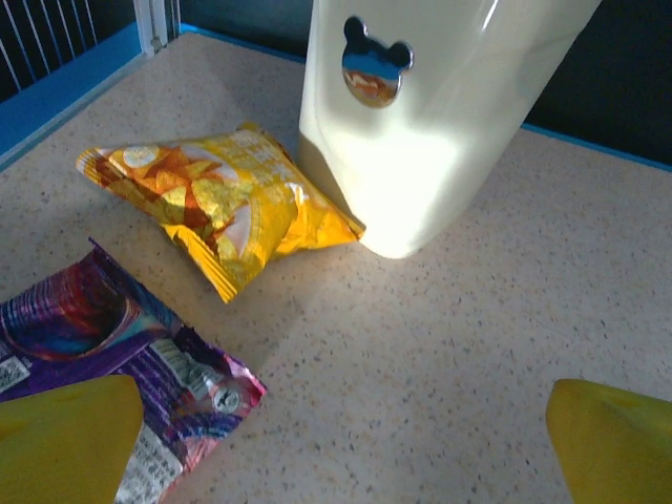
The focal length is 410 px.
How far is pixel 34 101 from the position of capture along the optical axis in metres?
0.365

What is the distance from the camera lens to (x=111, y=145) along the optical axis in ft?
1.058

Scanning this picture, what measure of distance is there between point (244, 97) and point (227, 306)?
0.248 metres

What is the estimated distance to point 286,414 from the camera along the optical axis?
20.6cm

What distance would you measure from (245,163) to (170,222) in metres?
0.056

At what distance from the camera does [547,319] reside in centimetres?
28.4

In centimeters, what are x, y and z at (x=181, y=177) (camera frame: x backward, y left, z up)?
(-23.2, 8.8, 4.2)

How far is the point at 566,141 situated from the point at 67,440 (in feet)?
1.781

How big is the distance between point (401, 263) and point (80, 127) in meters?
0.280

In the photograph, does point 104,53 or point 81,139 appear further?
point 104,53

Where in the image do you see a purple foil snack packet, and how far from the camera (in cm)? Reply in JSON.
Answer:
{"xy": [93, 347], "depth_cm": 18.0}

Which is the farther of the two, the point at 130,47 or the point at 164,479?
the point at 130,47

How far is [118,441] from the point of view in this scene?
87mm

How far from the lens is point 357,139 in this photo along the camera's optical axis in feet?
0.822

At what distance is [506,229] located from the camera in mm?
343

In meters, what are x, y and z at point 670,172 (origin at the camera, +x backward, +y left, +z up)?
(-0.479, -0.396, 0.093)

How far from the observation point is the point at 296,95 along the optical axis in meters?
0.427

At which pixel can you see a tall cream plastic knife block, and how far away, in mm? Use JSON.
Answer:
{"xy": [419, 116], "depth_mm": 220}

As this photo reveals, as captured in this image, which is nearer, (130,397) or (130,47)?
(130,397)

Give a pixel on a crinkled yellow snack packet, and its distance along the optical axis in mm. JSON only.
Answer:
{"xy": [221, 205], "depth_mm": 226}
